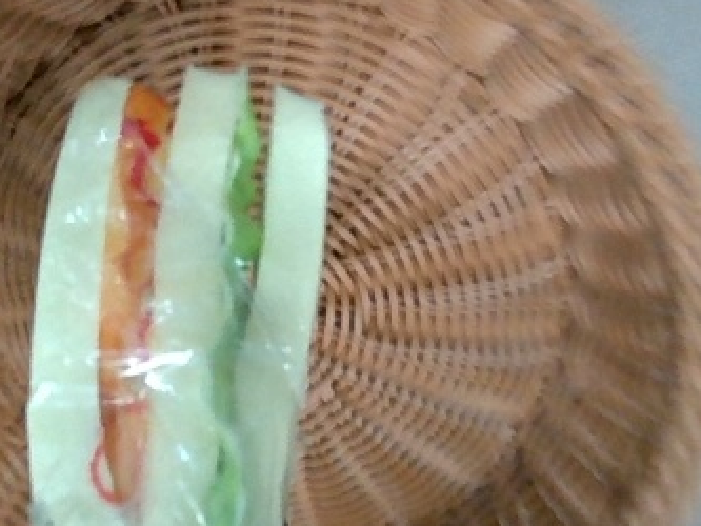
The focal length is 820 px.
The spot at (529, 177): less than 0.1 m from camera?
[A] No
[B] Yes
A
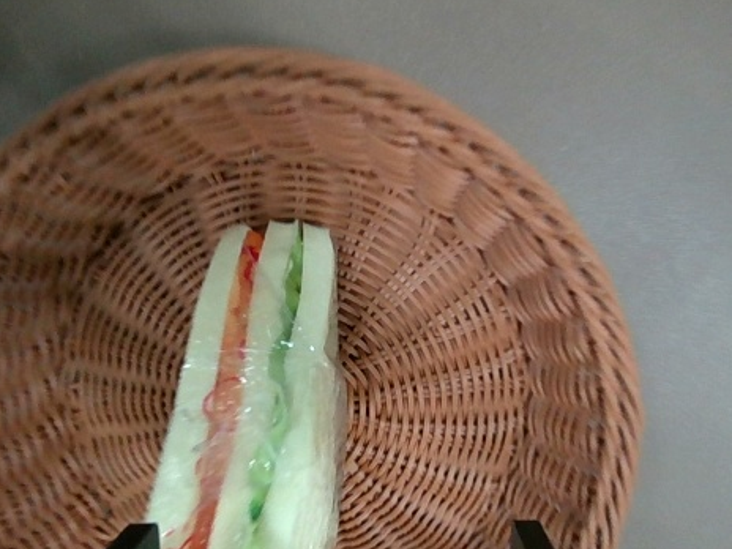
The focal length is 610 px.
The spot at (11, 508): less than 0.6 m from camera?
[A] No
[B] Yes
B
